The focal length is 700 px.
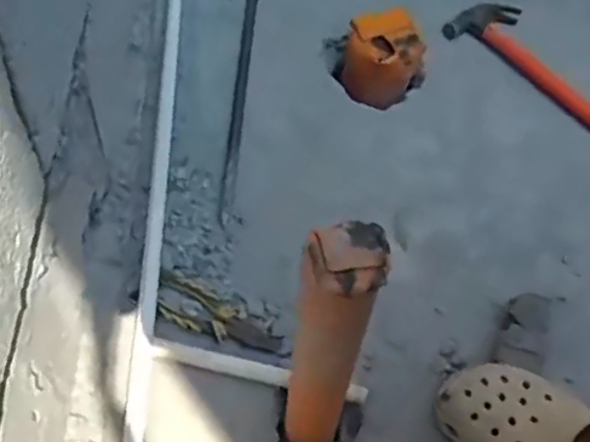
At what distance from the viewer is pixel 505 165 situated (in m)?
0.995

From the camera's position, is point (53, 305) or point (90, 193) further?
point (90, 193)

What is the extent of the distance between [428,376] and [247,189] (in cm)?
32.5

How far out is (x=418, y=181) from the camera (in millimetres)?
969

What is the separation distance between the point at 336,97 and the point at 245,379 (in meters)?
0.448

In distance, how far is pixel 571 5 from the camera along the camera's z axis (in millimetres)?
1170

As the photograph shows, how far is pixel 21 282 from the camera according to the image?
0.520 m

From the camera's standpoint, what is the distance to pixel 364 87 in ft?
3.381

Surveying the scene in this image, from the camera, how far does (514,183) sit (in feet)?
3.215

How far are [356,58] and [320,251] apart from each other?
0.611 meters

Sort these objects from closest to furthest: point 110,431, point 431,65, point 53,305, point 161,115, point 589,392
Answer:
1. point 53,305
2. point 110,431
3. point 589,392
4. point 161,115
5. point 431,65

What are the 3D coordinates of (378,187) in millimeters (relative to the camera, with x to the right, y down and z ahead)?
(113, -46, 953)

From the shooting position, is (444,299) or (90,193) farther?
(444,299)

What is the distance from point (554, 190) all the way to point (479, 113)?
15.6cm

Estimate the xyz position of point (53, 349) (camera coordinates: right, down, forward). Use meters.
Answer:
(-0.221, 0.118, 0.628)

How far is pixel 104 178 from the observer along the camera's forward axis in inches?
31.74

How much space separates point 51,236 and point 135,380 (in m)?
0.231

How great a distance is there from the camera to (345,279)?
453mm

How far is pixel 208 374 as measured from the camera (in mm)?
780

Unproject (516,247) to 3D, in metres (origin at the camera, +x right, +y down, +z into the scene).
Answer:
(0.289, 0.035, 0.924)

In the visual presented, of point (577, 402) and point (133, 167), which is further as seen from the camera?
point (133, 167)

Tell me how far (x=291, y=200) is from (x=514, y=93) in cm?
38.8

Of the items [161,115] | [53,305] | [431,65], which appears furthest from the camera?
[431,65]
